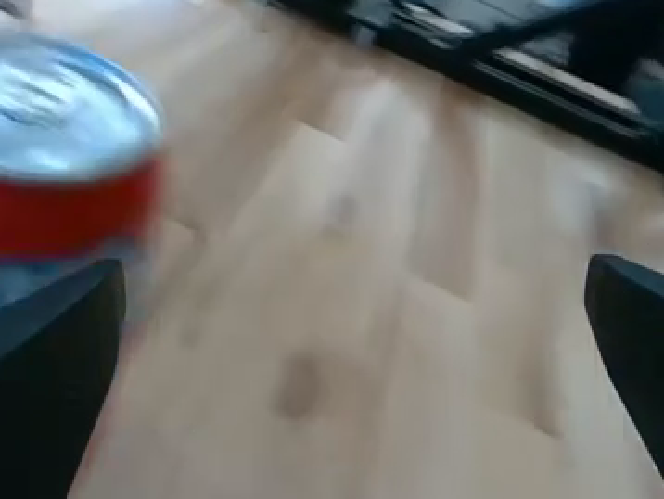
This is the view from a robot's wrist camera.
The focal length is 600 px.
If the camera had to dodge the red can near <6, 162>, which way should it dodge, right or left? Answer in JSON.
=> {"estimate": "right"}
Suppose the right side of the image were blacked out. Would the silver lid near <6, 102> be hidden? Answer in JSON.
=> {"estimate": "no"}
